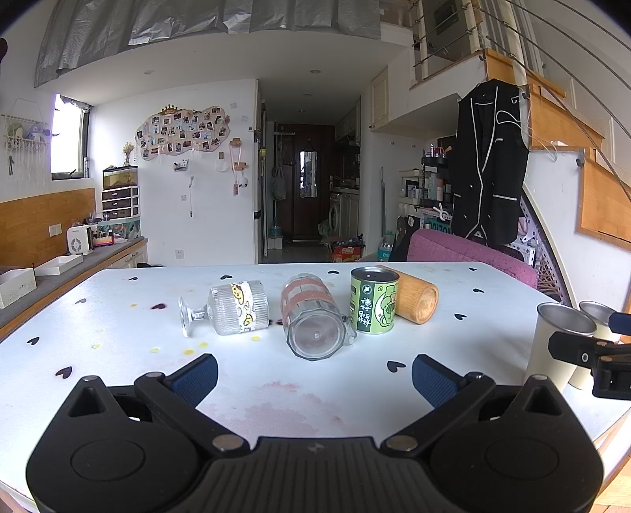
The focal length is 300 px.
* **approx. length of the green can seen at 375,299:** 10.2 cm
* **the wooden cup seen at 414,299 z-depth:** 41.9 cm
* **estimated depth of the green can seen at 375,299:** 40.1 cm
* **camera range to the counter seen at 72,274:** 130.7 cm
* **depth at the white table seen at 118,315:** 43.8 cm
